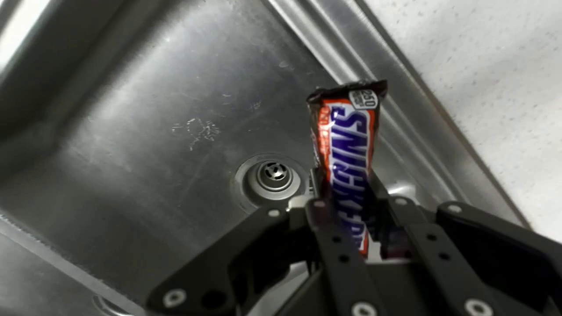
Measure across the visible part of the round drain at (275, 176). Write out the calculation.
Actual size: about 11.2 cm
Edges: (231, 191), (302, 168)
Size in pixels = sqrt((302 - 231)^2 + (191 - 168)^2) = 75 px
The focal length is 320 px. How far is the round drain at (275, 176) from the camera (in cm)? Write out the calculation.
Depth = focal length * actual size / size in pixels = 320 * 11.2 / 75 = 47.8 cm
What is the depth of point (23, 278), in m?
0.58
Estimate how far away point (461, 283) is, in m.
0.08
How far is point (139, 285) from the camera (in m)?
0.42
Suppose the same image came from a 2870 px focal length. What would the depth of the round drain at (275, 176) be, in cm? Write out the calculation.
Depth = focal length * actual size / size in pixels = 2870 * 11.2 / 75 = 428.6 cm
